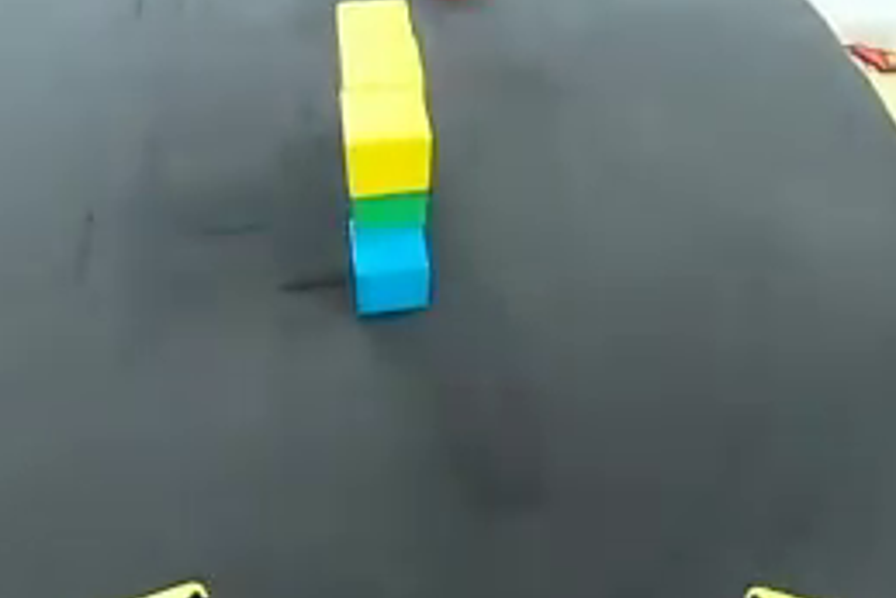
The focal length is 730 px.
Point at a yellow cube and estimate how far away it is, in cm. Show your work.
Location: (382, 119)
Opposite edges: (385, 91), (385, 195)
Span in the image = 195 − 91 = 104 px
True span ≈ 3.9 cm
Distance from the camera = focal length × true span ÷ span in the image = 730 × 3.9 ÷ 104 = 27.4 cm
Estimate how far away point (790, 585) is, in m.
0.265
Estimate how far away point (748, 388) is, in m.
0.311
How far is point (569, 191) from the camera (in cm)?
36.3
